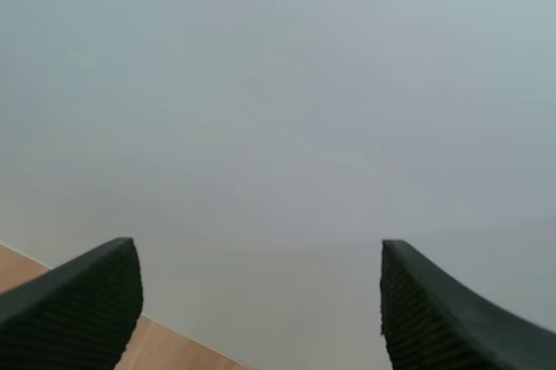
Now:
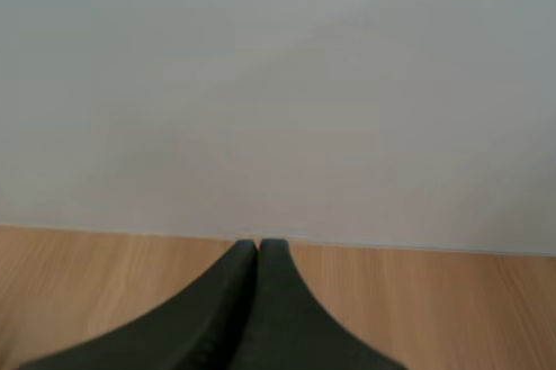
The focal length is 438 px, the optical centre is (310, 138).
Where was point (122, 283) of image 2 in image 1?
[132, 369]
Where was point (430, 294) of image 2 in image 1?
out of view
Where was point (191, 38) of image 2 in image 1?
[277, 206]
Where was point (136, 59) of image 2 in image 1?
[228, 202]
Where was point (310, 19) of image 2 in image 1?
[377, 228]
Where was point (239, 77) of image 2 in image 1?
[303, 245]
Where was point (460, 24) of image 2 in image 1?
[502, 278]
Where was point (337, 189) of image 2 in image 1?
[349, 360]
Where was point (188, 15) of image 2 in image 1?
[282, 189]
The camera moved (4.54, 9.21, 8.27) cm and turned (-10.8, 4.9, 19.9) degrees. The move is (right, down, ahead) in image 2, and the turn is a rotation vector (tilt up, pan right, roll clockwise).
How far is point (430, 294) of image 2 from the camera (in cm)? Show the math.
Match in image 1: out of view, so can't triangulate
Depth ≈ 54.9 cm
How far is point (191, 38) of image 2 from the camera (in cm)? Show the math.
Match in image 1: (277, 206)
Lens distortion: small
With the camera's turn undone = (277, 206) rotated by (10.8, -4.9, -19.9) degrees = (251, 138)
Disparity in y = 138 - 38 = 100 px
Pixels from centre = 138 - 138 = 0 px
Depth = (focal length · move down - pixels from centre · move ahead) / disparity = (438 · 9.21 - 0 · 8.27) / 100 = (4033.98 - 0) / 100 = 4033.98 / 100 = 40.3 cm
